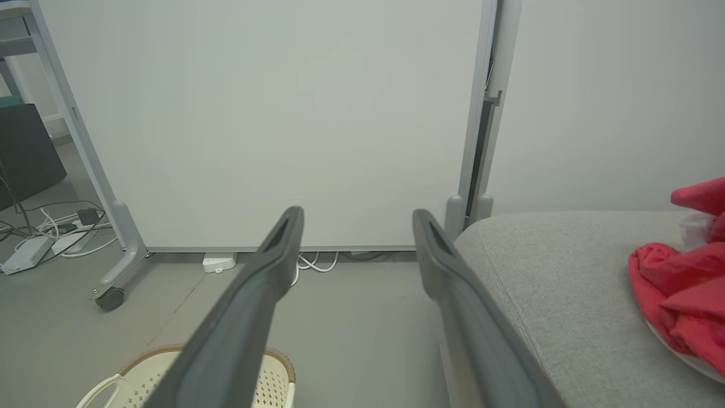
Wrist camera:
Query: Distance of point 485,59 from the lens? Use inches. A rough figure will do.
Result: 23 in
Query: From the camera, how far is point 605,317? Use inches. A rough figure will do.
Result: 10 in
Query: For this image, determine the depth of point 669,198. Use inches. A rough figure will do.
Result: 28 in
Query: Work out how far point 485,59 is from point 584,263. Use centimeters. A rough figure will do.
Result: 47 cm
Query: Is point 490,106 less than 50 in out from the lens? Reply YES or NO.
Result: YES
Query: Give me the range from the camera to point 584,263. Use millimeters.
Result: 310 mm
